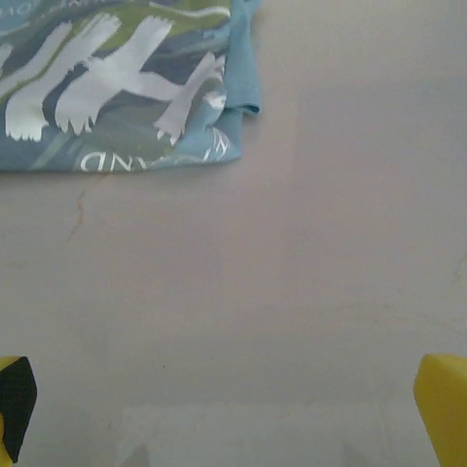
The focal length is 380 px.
[INFO] the fabric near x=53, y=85 distance from fingertips: 17 centimeters.
